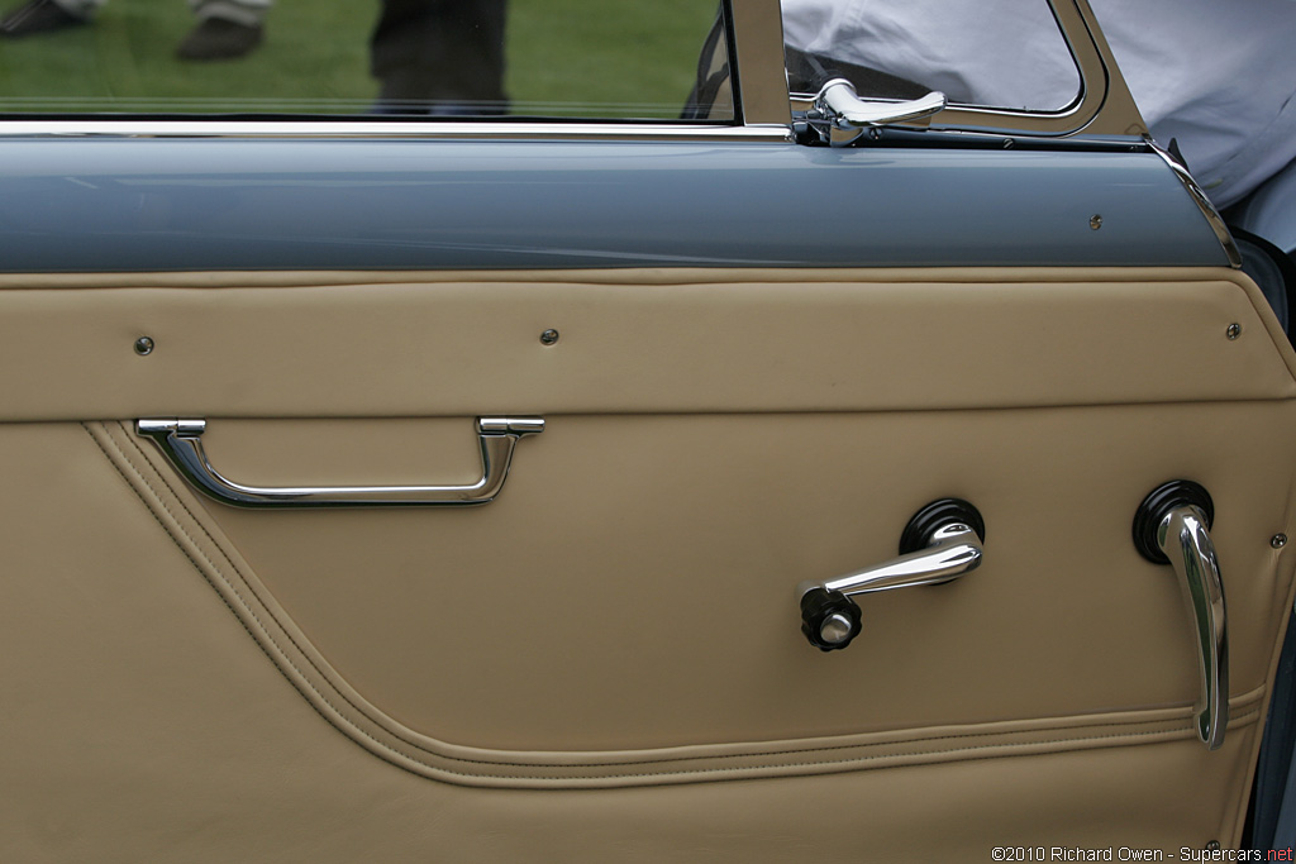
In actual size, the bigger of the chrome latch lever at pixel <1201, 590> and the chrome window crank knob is the chrome latch lever.
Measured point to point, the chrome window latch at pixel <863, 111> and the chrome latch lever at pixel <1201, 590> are 13.4 inches apart.
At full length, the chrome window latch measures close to 3.1 inches.
